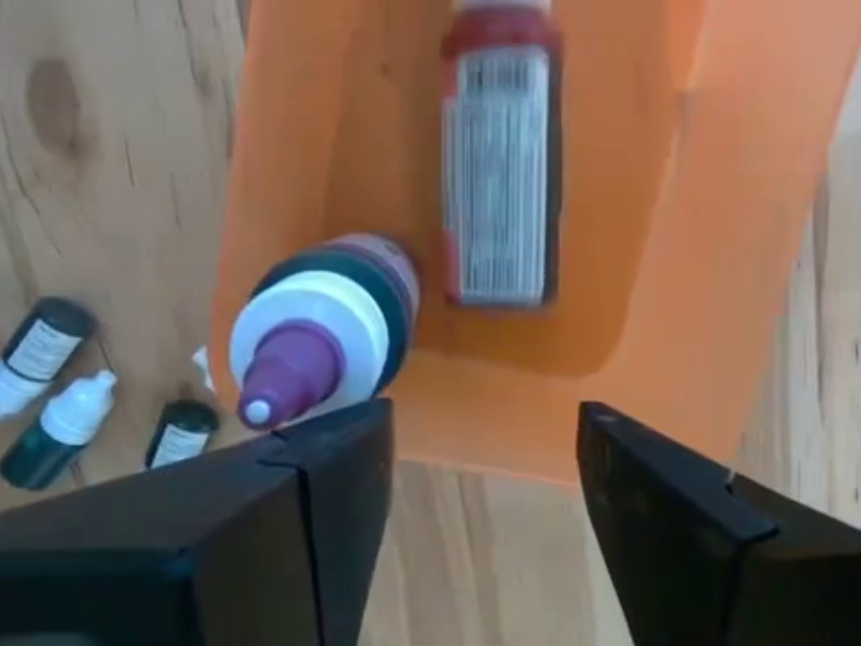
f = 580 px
[request] gripper right or left of the small translucent orange plastic box @ (704, 79)?
[reply] Left.
[request] Is the gripper's fingertip position past the red bottle @ (504, 42) after moving 50 mm forward? (yes/no)
[reply] No.
[request] Would the gripper fingertips overshoot the small translucent orange plastic box @ (704, 79) given a forward move of 50 mm? (yes/no)
[reply] No.
[request] If the robot picked up the red bottle @ (504, 42), would it need to carry it left or right to reach the small translucent orange plastic box @ (704, 79)?
[reply] Right.
